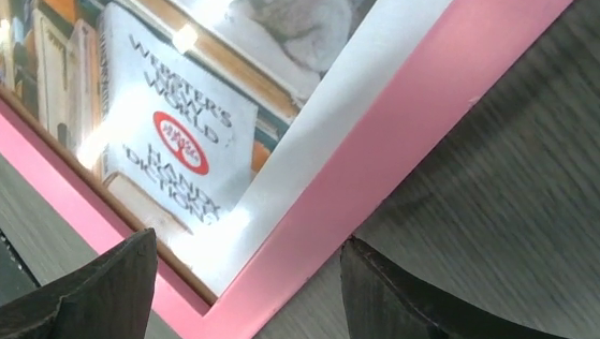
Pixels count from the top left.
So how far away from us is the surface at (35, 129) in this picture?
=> Its depth is about 205 mm.
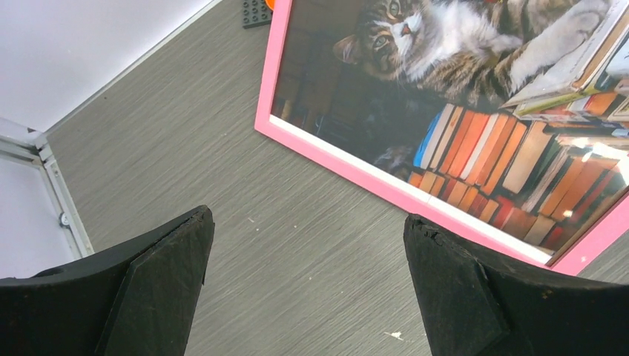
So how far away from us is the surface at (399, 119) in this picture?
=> Its depth is about 377 mm.
